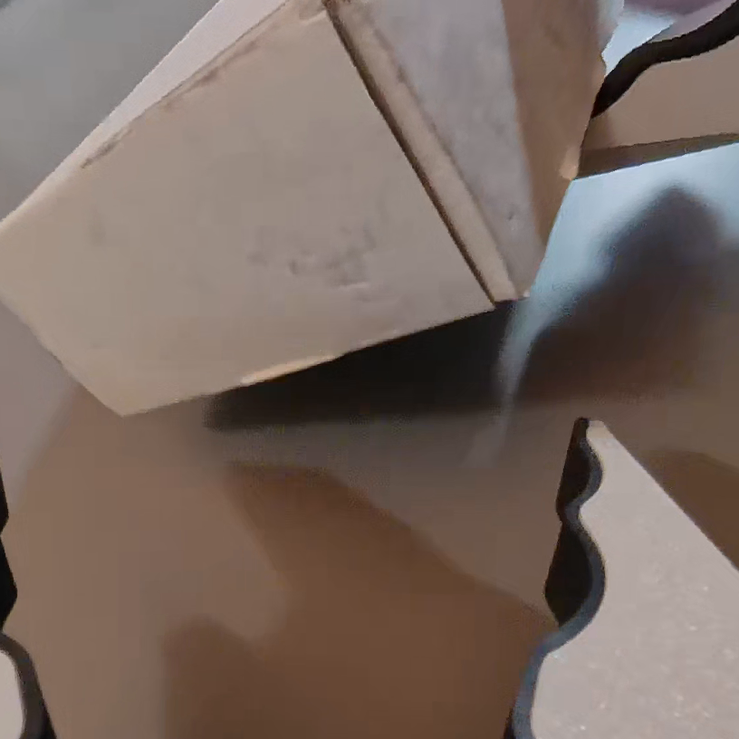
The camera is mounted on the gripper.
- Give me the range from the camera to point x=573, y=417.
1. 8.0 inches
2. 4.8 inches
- 1
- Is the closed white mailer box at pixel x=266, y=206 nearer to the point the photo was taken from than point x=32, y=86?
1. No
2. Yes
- 2
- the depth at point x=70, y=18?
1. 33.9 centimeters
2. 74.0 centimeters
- 1
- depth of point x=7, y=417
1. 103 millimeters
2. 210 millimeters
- 2
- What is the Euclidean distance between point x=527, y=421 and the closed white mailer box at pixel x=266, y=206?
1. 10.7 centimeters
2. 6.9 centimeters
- 1
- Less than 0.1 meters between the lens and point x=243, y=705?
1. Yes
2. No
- 2
